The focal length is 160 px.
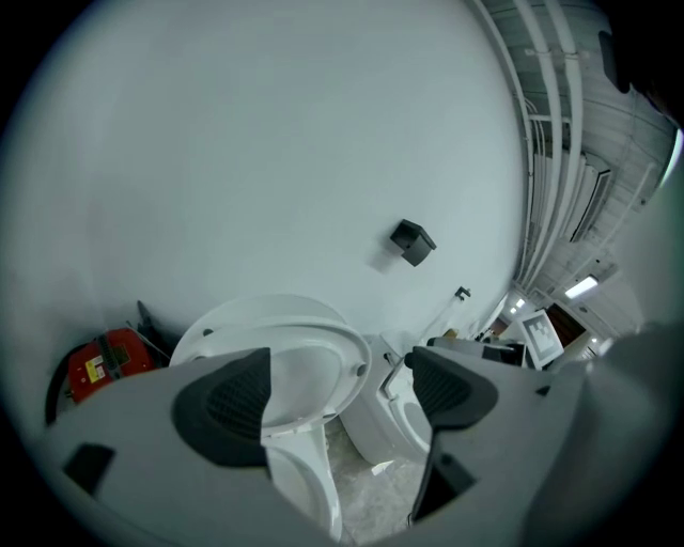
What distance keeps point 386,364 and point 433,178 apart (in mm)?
861

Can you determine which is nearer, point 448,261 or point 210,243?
point 210,243

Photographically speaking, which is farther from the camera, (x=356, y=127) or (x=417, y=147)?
(x=417, y=147)

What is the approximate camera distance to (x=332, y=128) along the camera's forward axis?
35.8 cm

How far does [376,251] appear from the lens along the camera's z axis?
2.122ft

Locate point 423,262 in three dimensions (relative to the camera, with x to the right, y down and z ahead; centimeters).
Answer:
(45.0, -5.3, 82.4)

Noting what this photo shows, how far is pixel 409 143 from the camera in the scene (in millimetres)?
454

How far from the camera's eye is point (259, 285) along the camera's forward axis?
51.4 cm

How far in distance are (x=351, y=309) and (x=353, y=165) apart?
60.7 centimetres

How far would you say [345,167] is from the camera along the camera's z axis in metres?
0.431

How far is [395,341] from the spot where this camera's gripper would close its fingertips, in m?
0.748

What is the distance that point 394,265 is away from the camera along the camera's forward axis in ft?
2.417

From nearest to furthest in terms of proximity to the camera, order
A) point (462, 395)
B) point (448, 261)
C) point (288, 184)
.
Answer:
point (462, 395), point (288, 184), point (448, 261)

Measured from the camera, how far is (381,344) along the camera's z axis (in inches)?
29.72

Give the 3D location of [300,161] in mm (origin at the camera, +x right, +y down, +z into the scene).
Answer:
(-109, -297, 379)

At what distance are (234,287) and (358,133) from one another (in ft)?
2.040

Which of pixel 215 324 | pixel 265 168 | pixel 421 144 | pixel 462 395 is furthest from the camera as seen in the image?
pixel 421 144

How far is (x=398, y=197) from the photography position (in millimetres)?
554

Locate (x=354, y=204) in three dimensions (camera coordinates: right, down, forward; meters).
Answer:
(0.043, -0.221, 0.506)

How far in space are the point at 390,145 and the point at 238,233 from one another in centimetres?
54.6

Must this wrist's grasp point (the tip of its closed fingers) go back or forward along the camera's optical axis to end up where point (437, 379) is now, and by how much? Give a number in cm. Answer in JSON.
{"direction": "back", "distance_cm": 5.3}

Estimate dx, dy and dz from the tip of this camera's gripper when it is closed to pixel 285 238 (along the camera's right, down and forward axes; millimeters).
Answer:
(-178, -155, 366)

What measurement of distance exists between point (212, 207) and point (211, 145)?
0.160 metres

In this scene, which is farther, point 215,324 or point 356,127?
point 356,127

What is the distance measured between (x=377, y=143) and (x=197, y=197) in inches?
21.32

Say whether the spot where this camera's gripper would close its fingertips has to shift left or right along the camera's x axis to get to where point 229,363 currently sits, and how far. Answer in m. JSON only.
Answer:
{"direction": "left", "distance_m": 0.058}

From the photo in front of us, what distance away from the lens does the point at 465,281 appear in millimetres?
1265
